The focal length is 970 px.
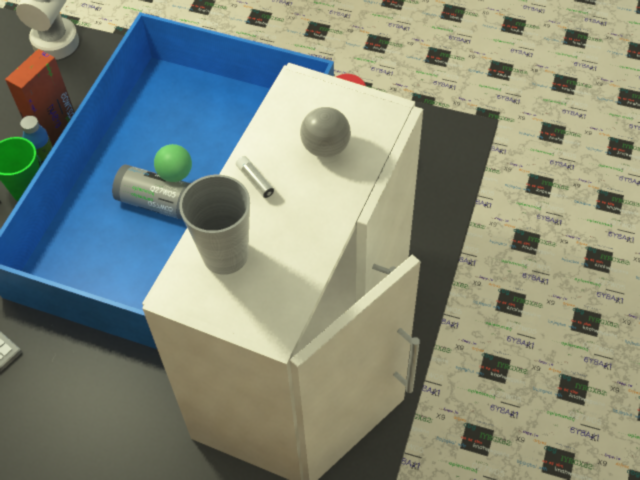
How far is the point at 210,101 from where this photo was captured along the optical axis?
1.912m

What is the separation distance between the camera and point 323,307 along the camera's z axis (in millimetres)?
1410

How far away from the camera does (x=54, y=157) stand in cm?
171.1

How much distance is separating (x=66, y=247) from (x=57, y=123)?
258mm

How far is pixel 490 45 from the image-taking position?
3.105 metres

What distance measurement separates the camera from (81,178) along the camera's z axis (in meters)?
1.819

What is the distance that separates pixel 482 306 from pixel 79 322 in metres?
1.268

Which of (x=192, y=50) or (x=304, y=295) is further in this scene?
(x=192, y=50)

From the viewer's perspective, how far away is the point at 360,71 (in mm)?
3059

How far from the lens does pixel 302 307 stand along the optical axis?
46.14 inches

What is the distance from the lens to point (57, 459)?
1528 millimetres

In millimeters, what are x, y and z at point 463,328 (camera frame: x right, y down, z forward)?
(379, 234, 2565)

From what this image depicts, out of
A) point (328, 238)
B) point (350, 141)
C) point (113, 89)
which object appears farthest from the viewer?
point (113, 89)

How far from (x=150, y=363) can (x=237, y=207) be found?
1.762 feet

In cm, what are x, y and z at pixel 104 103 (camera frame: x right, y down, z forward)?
(-40.7, -25.8, 183.6)

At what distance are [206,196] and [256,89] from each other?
31.63 inches

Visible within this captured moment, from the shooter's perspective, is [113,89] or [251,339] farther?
[113,89]
